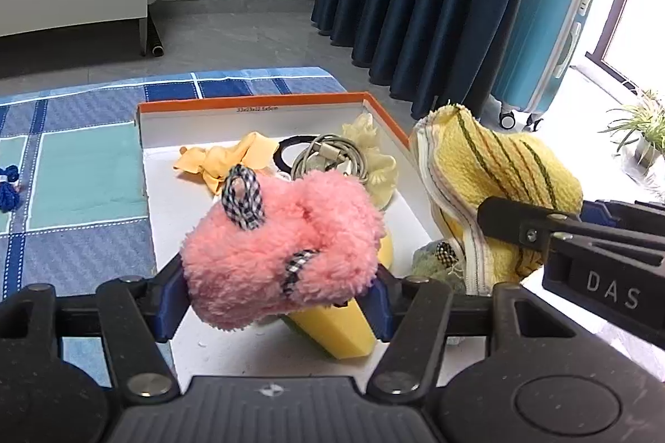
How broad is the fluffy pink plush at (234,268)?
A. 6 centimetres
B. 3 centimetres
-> A
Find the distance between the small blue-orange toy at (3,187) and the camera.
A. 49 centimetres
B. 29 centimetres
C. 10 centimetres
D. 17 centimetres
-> B
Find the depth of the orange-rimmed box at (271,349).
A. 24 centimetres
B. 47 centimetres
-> A
